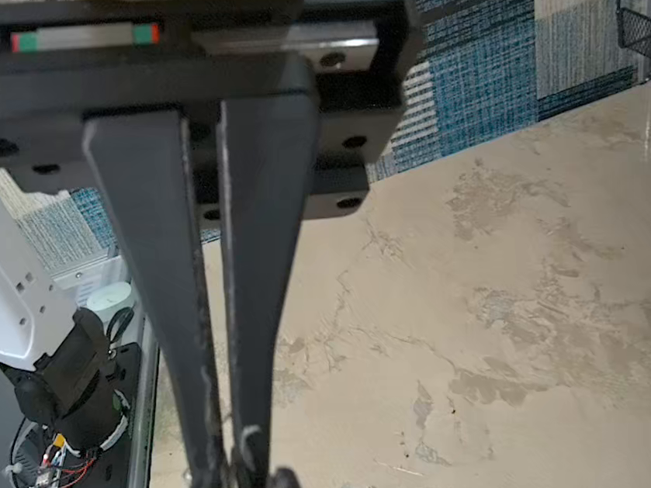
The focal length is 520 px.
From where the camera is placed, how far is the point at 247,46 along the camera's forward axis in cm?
11.4

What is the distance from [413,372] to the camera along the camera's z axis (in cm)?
49.7

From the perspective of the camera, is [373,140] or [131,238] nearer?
[131,238]

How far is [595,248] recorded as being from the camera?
551 mm

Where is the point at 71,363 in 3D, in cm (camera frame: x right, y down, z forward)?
(-22.9, 10.0, 44.7)

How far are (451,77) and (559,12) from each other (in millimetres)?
149

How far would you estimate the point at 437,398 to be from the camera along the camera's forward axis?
474mm

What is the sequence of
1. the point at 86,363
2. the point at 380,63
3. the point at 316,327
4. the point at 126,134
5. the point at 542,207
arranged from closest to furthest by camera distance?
the point at 126,134, the point at 380,63, the point at 86,363, the point at 316,327, the point at 542,207

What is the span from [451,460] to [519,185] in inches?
12.96

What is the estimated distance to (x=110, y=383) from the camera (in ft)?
1.841

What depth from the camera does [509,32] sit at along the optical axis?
2.359ft

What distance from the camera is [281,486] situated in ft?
0.296

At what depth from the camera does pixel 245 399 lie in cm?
10.4

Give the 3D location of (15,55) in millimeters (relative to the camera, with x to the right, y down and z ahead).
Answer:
(-63, -36, 96)

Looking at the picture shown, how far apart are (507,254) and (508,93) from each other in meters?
0.294

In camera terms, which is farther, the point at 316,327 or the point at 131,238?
the point at 316,327

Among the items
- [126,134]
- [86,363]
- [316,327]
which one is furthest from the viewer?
[316,327]

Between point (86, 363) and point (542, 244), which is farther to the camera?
point (542, 244)

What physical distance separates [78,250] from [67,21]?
746 mm

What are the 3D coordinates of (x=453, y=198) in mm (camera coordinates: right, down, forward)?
(148, -54, 658)

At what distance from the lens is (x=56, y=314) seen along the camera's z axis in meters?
0.434

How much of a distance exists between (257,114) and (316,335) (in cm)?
46.4

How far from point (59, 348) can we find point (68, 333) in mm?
15
